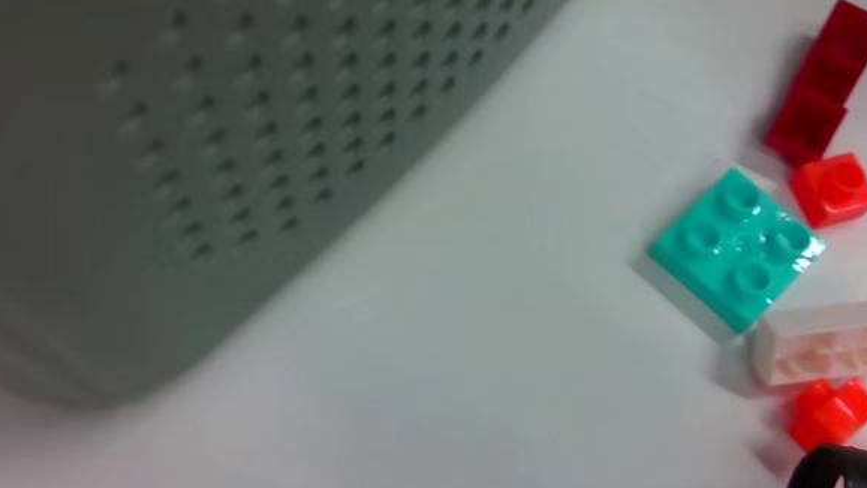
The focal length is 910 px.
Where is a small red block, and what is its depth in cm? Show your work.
Position in the image: (833, 192)
Edge pixels: (819, 162), (848, 220)
Size in pixels = √((848 - 819)² + (220 - 162)²) = 65 px
Actual size ≈ 1.7 cm
Depth = focal length × actual size / size in pixels = 910 × 1.7 / 65 = 23.8 cm
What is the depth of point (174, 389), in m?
0.226
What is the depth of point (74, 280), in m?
0.146
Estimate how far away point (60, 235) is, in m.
0.134
